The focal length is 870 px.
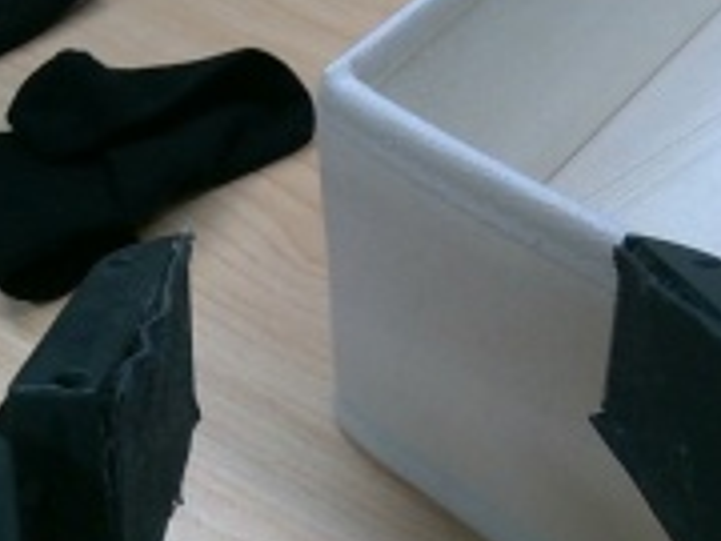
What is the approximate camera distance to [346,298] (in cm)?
19.4

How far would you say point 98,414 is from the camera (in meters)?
0.069

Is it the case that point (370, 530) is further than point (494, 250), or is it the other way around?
point (370, 530)

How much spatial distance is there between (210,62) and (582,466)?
0.204 metres

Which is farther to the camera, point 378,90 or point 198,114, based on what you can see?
point 198,114

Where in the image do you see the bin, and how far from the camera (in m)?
(442, 262), 0.162 m

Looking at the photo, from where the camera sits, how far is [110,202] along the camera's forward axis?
268mm

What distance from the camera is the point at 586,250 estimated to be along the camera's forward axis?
0.439 feet

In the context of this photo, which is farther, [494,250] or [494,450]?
[494,450]

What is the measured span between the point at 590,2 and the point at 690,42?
11.0cm

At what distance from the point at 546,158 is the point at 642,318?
18.3 centimetres

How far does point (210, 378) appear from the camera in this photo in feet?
0.798

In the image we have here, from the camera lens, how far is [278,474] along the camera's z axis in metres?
0.222

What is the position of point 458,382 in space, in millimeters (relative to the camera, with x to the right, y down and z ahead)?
(20, 23, 179)

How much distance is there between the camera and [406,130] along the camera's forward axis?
15.0 cm

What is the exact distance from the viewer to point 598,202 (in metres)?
0.274

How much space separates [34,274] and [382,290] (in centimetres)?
13.8

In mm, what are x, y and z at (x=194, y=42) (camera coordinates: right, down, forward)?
(-71, -97, 366)
